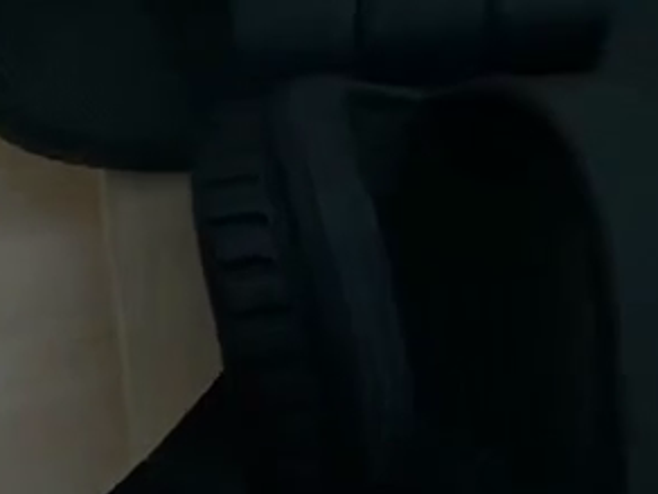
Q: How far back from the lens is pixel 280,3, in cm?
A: ~14.5 cm
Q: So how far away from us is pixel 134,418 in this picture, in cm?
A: ~20.5 cm
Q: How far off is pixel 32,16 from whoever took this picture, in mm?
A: ~155 mm
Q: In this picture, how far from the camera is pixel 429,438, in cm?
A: ~8.2 cm
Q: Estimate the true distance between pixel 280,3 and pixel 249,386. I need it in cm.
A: ~8.8 cm
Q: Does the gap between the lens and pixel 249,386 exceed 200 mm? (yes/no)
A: No
